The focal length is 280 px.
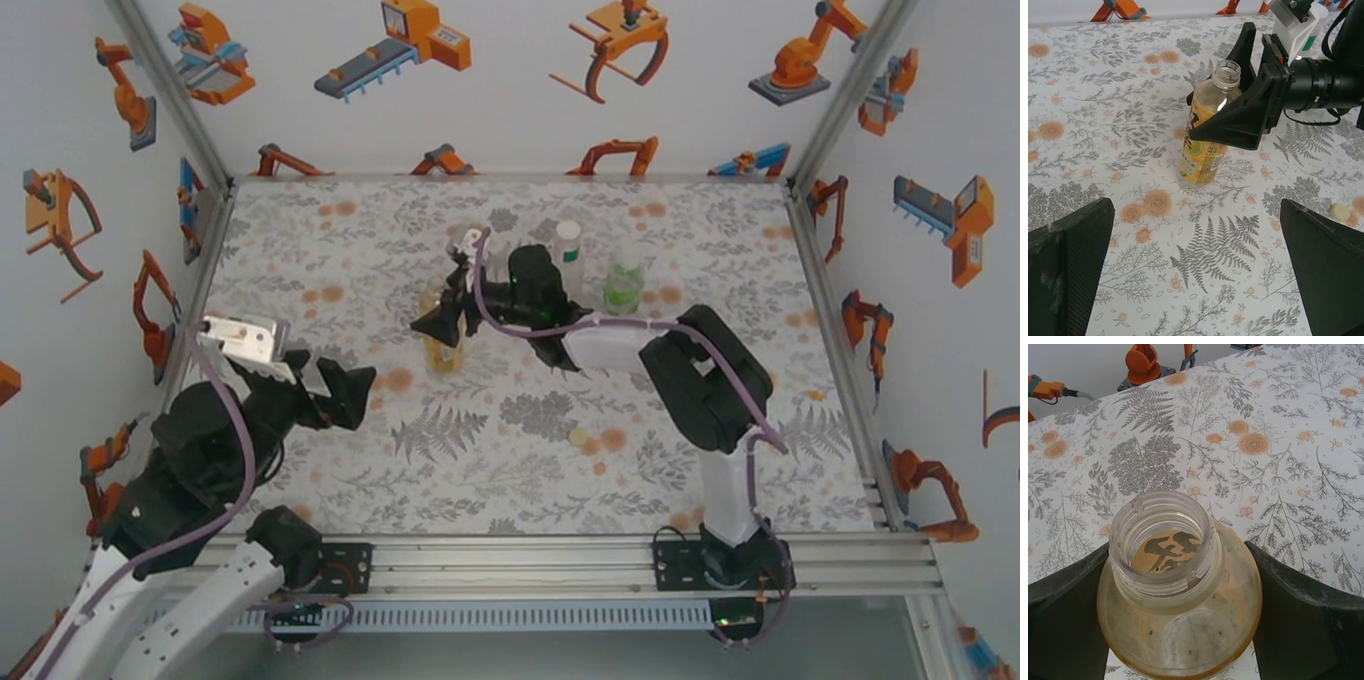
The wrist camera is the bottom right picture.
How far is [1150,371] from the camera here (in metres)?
0.55

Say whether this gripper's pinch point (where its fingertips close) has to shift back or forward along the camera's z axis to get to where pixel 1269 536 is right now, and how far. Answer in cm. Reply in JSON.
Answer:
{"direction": "forward", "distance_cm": 14.5}

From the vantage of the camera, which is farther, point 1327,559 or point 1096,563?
point 1327,559

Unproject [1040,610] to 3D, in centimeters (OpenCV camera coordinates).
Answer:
(-3.6, 2.3, 6.2)

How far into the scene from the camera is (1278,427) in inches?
14.95

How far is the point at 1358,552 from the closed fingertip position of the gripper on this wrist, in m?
0.21

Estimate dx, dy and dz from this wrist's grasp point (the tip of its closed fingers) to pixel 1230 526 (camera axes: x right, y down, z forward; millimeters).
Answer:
(45, -3, 158)

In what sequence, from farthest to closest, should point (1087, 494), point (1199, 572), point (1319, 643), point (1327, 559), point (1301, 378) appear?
point (1301, 378), point (1087, 494), point (1327, 559), point (1199, 572), point (1319, 643)

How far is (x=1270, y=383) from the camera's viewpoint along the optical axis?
43.6 cm

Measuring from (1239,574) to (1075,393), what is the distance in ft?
1.87

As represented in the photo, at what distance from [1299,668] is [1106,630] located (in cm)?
6.4

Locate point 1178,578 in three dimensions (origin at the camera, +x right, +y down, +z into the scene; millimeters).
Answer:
(-5, 20, 80)

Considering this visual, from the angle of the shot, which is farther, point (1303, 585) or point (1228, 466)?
point (1228, 466)

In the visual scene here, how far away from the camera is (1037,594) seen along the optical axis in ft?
0.24

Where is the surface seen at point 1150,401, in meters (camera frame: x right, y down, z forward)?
(-0.077, -0.186, 0.460)

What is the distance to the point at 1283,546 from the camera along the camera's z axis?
28.5cm

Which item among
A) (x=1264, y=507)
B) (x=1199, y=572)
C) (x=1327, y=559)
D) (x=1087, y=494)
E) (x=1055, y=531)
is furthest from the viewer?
(x=1087, y=494)

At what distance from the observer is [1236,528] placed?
0.30 m

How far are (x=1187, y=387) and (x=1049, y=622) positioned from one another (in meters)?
0.47

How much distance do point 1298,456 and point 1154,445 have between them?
196 mm

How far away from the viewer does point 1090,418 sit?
1.513ft

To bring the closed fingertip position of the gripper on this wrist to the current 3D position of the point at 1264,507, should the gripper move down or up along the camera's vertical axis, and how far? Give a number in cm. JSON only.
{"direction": "up", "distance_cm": 2.4}

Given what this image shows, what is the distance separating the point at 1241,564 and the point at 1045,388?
22.42 inches

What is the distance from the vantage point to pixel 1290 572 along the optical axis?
0.10 metres

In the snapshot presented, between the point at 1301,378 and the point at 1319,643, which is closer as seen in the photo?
the point at 1319,643

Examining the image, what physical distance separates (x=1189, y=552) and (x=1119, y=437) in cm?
36.4

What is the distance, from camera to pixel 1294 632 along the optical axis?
3.07 inches
